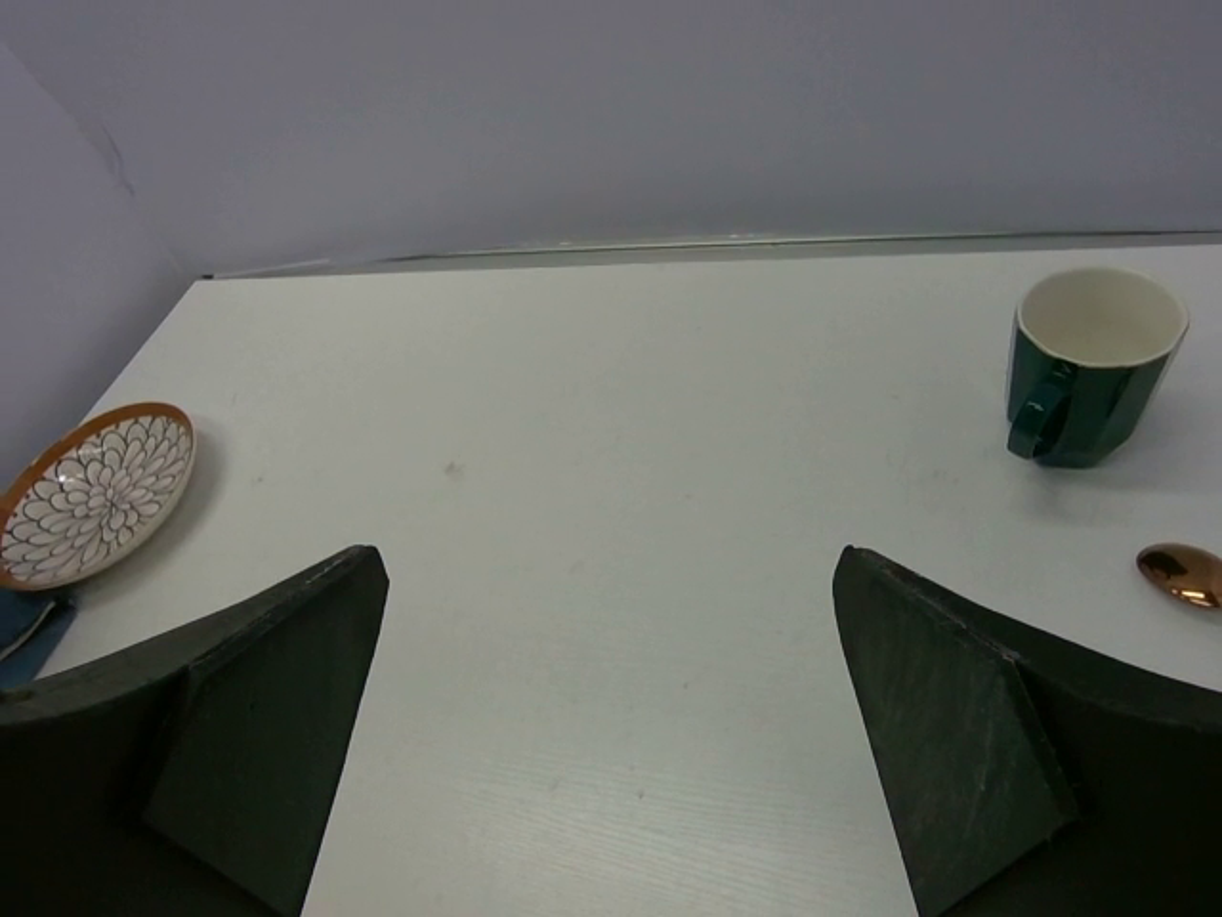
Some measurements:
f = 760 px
Hooking the mug and towing it rightward across the picture would take it which way, away from the centre or toward the centre? away from the centre
If the image were mistakenly rotated a full 360 degrees, which side of centre would the mug land on, left or right? right
